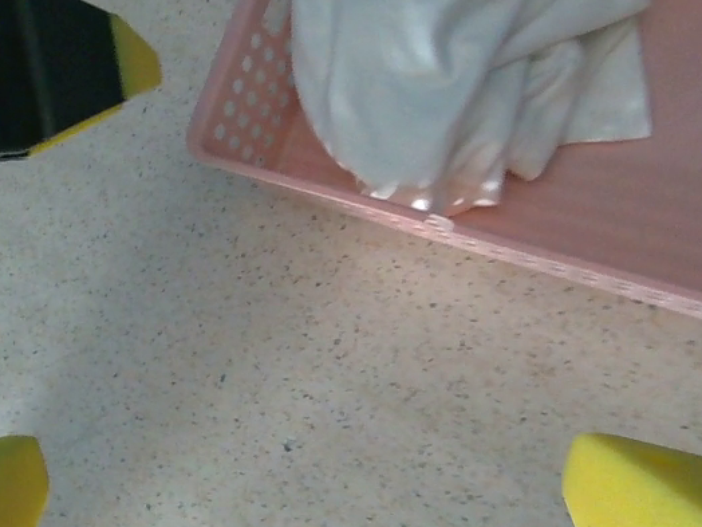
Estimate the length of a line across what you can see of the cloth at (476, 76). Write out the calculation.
Real size ~ 19.0 cm
Edges: (295, 76), (643, 76)
Size in the image = 643 - 295 = 348 px
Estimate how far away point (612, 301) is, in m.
0.268
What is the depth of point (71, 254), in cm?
43.9
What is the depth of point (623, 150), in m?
0.279
